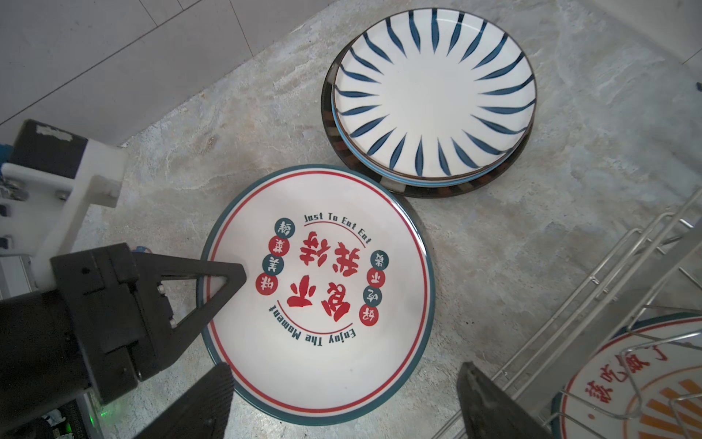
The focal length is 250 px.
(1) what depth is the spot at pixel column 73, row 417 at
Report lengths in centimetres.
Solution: 22.4
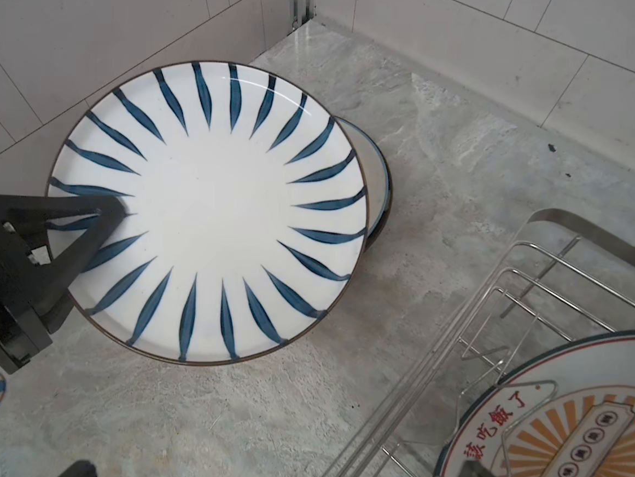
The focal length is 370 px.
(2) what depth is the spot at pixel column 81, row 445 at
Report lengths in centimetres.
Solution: 29.1
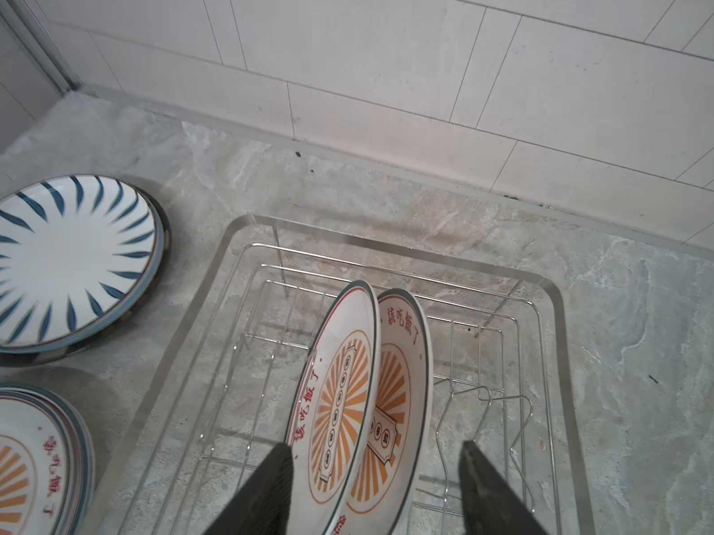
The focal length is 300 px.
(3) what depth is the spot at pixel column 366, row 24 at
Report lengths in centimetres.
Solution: 35.6
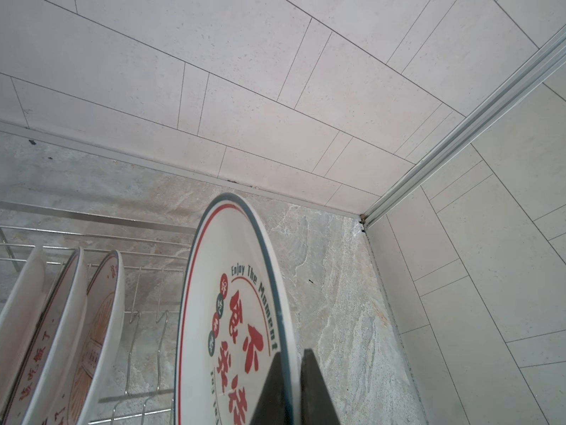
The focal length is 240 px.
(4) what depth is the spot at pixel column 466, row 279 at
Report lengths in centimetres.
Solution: 47.2
